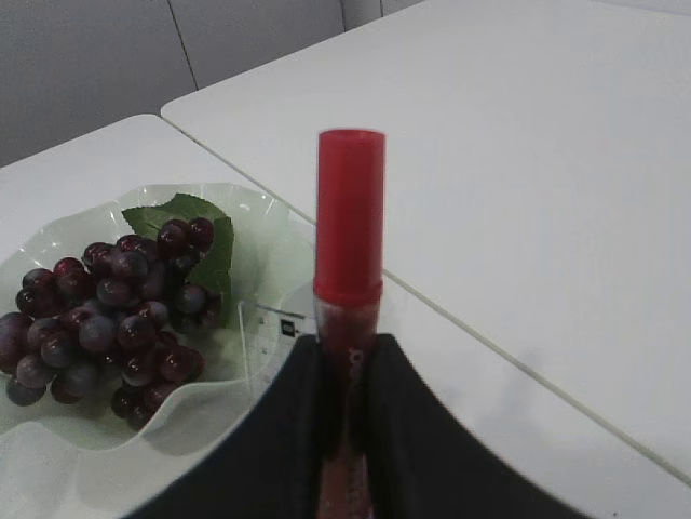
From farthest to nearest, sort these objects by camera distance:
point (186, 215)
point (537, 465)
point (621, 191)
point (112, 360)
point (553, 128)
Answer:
point (553, 128) → point (621, 191) → point (186, 215) → point (112, 360) → point (537, 465)

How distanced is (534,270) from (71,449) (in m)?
0.307

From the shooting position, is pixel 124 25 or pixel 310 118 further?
pixel 124 25

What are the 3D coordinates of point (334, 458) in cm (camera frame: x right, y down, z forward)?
(-0.3, 4.6, 11.2)

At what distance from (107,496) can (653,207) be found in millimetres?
405

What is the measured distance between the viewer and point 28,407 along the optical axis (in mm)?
291

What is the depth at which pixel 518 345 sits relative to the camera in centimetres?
31.7

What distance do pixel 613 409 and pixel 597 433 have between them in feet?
0.058

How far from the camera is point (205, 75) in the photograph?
1.096 m

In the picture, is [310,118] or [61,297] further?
[310,118]

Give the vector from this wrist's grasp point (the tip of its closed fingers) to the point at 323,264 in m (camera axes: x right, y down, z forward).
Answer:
(-0.004, -0.021, -0.018)

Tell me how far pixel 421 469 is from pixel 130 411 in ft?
0.887

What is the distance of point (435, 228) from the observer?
0.413m

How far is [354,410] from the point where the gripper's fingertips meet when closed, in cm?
1.6

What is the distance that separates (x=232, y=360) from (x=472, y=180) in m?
0.253

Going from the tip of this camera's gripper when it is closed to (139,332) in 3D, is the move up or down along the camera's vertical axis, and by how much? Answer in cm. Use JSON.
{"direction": "down", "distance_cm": 2.4}

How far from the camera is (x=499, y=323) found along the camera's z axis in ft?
1.087

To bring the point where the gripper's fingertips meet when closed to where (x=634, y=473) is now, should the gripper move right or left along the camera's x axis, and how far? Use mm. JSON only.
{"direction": "right", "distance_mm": 136}

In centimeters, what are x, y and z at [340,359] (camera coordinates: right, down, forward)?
(-0.1, 2.4, 10.6)

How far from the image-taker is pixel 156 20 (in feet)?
3.242

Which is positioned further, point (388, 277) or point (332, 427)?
point (388, 277)

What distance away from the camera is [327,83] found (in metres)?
0.672

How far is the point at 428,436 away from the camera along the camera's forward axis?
3.08 inches

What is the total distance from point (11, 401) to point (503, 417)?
26.5cm

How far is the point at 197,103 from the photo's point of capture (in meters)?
0.681

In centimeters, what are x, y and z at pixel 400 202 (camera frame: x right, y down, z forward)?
(4.4, -3.1, 44.7)

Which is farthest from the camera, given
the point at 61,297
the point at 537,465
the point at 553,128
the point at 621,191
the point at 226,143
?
the point at 226,143
